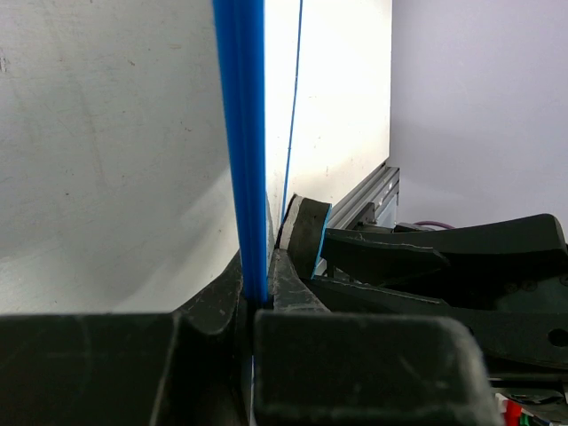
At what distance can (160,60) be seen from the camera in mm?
218

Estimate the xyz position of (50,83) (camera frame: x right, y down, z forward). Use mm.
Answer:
(-110, -64, 166)

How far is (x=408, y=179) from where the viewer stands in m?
0.791

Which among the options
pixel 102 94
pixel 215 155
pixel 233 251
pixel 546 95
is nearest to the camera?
pixel 102 94

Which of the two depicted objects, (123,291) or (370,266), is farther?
(123,291)

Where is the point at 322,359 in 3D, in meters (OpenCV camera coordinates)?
(0.004, 0.013, 0.032)

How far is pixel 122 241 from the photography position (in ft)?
0.696

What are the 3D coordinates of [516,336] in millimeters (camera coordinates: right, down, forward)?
(98, 49, 141)

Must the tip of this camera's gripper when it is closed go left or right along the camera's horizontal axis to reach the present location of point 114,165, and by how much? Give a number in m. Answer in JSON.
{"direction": "left", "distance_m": 0.089}

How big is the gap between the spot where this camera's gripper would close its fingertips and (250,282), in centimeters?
6.1

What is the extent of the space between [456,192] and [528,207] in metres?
0.134

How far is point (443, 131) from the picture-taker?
71.0 cm

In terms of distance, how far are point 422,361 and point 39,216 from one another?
19.0cm

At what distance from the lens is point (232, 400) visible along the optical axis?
0.075 m

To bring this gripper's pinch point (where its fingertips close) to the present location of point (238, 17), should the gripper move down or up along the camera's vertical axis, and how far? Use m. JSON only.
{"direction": "up", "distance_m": 0.044}

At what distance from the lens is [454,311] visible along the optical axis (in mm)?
156

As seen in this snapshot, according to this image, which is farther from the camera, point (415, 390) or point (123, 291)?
point (123, 291)

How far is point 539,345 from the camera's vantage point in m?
0.136

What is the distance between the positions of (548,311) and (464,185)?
2.140ft

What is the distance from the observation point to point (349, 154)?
527mm

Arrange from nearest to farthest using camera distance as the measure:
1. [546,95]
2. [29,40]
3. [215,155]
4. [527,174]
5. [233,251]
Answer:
[29,40] < [215,155] < [233,251] < [546,95] < [527,174]

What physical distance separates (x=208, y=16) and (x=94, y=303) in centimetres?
20.8

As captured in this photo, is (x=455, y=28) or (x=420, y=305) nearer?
(x=420, y=305)

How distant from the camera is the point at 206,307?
3.32 inches

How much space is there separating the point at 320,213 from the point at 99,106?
0.439 ft

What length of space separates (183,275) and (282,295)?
18.5 cm

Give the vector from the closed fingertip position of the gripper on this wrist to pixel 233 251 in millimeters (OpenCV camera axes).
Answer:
(-33, 15, 162)
